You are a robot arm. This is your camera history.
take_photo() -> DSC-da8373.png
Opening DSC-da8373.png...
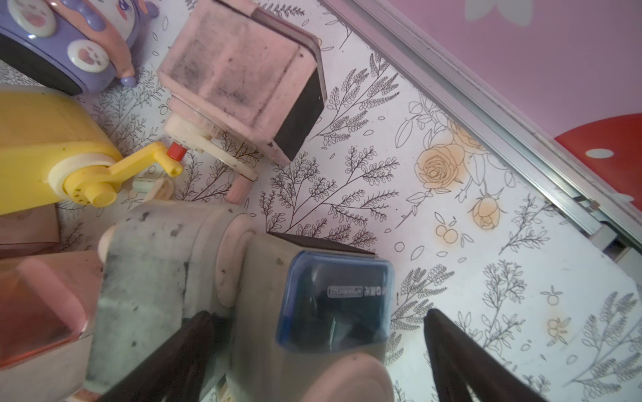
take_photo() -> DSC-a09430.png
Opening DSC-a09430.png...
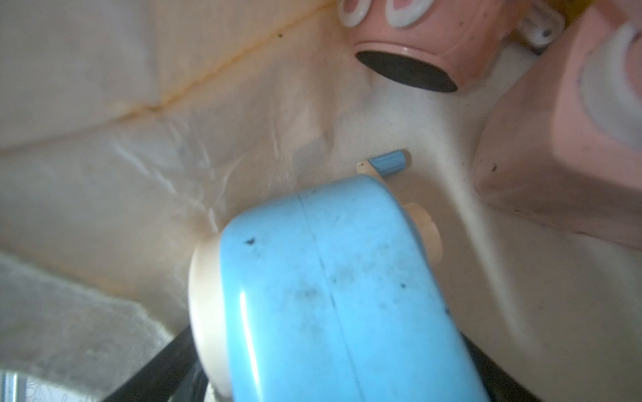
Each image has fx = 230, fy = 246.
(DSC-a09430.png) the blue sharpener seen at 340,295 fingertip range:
5 cm
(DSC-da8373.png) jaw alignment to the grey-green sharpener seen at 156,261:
left 8 cm and up 1 cm
